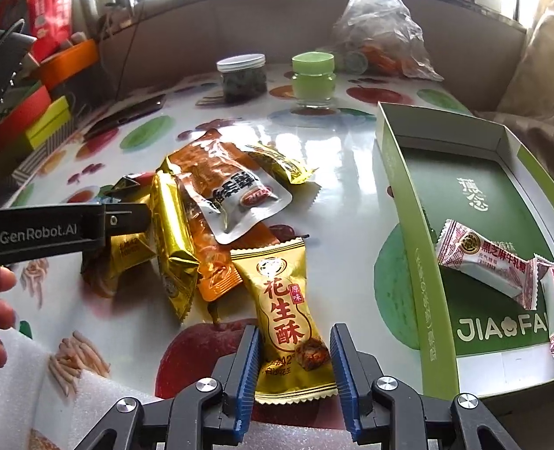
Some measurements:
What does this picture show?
A gripper's two dark jaws are around a gold snack packet on a patterned table, with more wrapped snacks behind it and an open green box to the right.
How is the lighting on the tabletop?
Bright, with shiny glare in places
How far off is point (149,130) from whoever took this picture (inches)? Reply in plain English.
That's 13.2 inches.
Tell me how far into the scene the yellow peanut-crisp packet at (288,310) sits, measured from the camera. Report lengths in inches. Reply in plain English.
I'd say 4.4 inches.
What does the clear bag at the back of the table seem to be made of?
Thin, see-through plastic
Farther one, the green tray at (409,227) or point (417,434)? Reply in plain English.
The green tray at (409,227) is farther.
